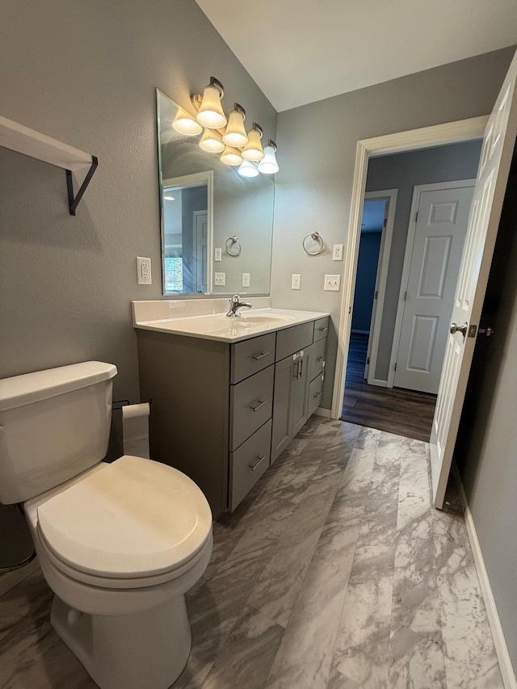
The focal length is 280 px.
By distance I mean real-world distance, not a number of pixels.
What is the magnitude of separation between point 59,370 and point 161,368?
383mm

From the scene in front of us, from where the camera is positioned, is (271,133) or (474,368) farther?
(271,133)

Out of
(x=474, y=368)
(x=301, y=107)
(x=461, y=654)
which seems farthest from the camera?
(x=301, y=107)

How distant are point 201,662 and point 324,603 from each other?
1.39 feet

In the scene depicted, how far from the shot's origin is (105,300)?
1158 mm

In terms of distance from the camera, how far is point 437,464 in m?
1.49

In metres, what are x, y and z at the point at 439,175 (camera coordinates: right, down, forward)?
(1.66, -1.55, 2.58)

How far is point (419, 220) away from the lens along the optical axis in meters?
2.71

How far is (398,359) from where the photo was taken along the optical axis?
2986mm

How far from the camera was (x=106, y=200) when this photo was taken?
1.11m

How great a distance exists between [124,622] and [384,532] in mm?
1076

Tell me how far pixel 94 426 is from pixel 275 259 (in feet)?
5.97

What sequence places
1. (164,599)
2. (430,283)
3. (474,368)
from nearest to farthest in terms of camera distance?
(164,599)
(474,368)
(430,283)

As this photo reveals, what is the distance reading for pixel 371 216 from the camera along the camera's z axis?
187 inches

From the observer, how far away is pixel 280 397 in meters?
1.51

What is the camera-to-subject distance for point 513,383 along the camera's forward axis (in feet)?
3.47

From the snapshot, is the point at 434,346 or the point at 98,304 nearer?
the point at 98,304

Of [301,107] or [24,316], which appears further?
[301,107]

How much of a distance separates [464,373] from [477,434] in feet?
1.28

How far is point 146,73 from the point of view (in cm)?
119

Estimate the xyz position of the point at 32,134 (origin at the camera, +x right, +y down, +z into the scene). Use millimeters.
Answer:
(-612, -569, 763)

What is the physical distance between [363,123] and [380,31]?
1.49 feet

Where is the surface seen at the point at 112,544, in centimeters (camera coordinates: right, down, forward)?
(-34, 46, 65)
